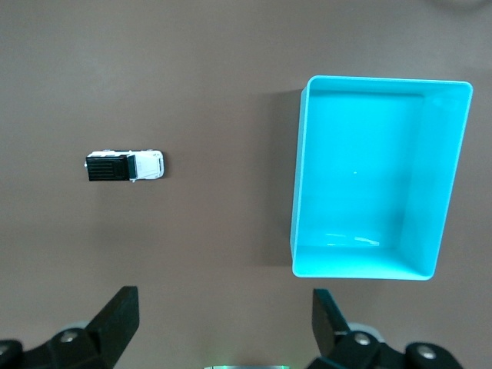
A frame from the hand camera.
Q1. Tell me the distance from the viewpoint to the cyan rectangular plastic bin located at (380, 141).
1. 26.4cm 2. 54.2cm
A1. 2.

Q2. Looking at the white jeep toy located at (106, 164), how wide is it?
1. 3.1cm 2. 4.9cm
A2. 2.

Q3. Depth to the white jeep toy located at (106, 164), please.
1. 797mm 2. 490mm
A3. 2.

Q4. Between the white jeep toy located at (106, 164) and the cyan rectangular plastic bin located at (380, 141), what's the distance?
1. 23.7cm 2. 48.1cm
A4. 2.

